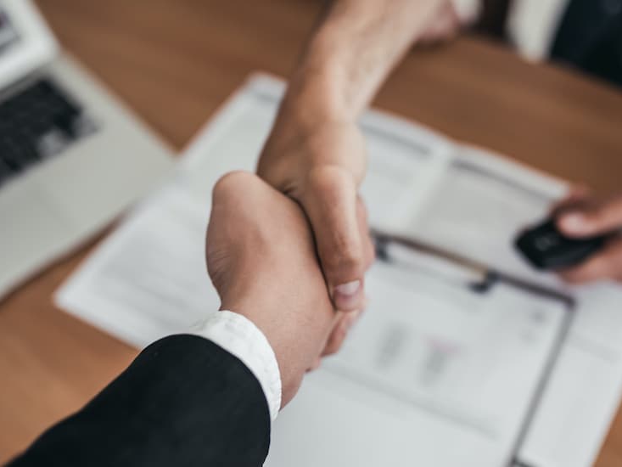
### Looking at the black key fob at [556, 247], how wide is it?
Approximately 3.7 cm.

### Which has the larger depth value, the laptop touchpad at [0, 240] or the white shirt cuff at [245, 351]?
The laptop touchpad.

